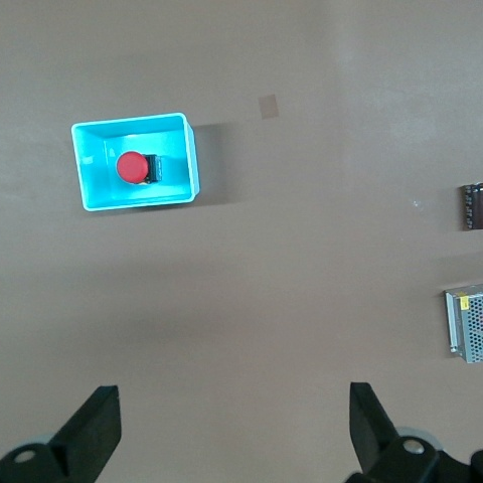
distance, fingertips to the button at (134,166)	38 centimeters.
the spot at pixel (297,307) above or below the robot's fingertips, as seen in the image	Above.
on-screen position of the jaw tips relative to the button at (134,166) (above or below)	Below.
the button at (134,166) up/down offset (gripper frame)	Up by 13 centimeters.
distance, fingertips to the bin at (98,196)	43 centimeters.
